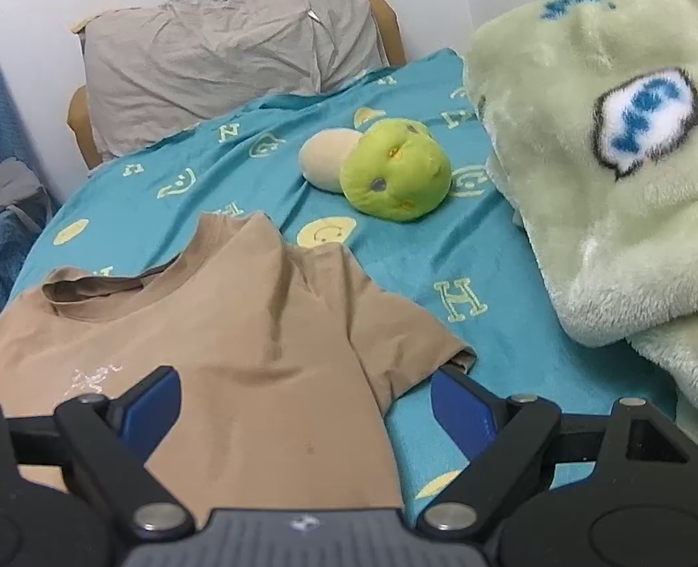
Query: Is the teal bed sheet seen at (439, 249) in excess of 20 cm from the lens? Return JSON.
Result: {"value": true}
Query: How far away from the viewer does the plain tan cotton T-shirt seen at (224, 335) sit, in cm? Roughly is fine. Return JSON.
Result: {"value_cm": 37}
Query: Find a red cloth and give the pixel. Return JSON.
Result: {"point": null}
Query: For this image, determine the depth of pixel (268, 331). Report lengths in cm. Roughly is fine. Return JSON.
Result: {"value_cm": 37}
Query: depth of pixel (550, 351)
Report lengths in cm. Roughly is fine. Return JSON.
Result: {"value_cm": 35}
